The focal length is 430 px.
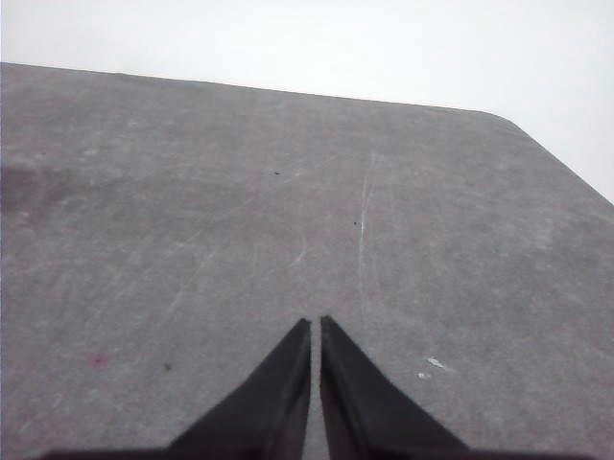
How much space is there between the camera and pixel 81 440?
0.654ft

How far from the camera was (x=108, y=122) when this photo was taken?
0.501m

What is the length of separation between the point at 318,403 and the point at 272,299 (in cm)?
8.1

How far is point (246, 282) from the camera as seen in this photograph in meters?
0.303

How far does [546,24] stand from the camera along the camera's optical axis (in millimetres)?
645

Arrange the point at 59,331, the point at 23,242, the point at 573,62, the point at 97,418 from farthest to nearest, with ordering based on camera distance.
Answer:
the point at 573,62, the point at 23,242, the point at 59,331, the point at 97,418

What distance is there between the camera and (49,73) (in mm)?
618

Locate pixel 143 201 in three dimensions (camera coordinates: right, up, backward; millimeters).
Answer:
(-147, 23, -372)

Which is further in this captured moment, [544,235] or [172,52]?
[172,52]

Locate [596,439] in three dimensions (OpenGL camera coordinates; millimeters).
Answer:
(152, -114, -234)

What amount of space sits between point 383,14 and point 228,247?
18.58 inches

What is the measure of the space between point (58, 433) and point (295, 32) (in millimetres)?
593

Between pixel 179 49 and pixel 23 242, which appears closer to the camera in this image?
pixel 23 242

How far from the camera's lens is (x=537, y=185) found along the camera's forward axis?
504 mm

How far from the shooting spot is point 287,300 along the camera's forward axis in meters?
0.293

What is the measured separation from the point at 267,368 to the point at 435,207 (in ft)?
1.186

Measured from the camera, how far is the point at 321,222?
14.95 inches

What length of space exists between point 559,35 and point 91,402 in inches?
29.51

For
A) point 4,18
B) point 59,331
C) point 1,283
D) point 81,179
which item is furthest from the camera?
point 4,18

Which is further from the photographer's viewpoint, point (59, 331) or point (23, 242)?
point (23, 242)

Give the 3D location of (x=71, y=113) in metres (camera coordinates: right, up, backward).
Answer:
(-0.284, 0.134, -0.509)

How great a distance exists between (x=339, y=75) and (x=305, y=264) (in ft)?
1.451

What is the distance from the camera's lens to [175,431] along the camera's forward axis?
0.208 metres
